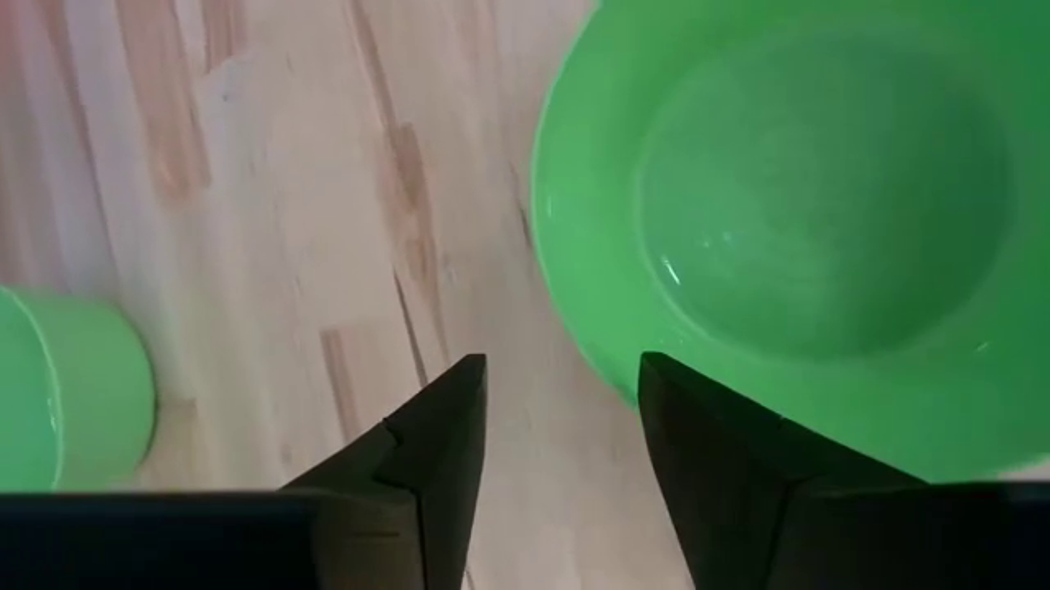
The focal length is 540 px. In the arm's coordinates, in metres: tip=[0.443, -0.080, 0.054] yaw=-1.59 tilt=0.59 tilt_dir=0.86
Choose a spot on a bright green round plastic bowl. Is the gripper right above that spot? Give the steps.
Bright green round plastic bowl: pixel (793, 158)
Spot straight below the gripper: (617, 366)
Gap right in the picture ≈ 0.040 m
Gap up in the picture ≈ 0.053 m
Picture right, in the arm's axes = (cos(yaw), sin(yaw)) = (cos(-1.59), sin(-1.59)) = (-0.019, -1.000)
Picture up, in the arm's axes = (-sin(yaw), cos(yaw)) = (1.000, -0.019)
Move = gap right × picture right + gap up × picture up = 0.040 × (-0.019, -1.000) + 0.053 × (1.000, -0.019) = (0.052, -0.041) m
Target = tip + move = (0.443, -0.080) + (0.052, -0.041) = (0.495, -0.121) m
Distance to move = √(0.052² + (-0.041)²) = 0.066 m
Lined up (within 0.02 m)? 0.066 ≥ 0.02, so no
